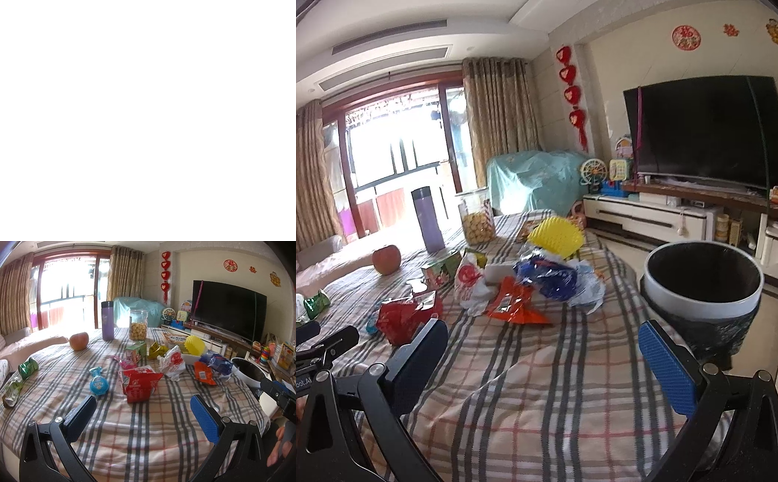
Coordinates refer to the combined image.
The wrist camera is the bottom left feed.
Depth of the surface at (168, 341) minus depth of the blue wrapper near (215, 364) in cm?
Looks like 23.7 centimetres.
What distance separates the plaid-covered table near (148, 426) from the camera in cm?
The camera is 17.3 centimetres from the plaid-covered table near (148, 426).
Does the camera see the orange wrapper near (203, 373) from a shorter distance than the yellow bowl near (195, 346)? Reply YES or NO.
YES
Please determine whether the apple near (79, 341) is closer to the camera than the red packet near (141, 385). Reply YES or NO.
NO
Give me the range from the camera to the purple flask near (107, 320). (in cm)
Looks like 50.2 centimetres.
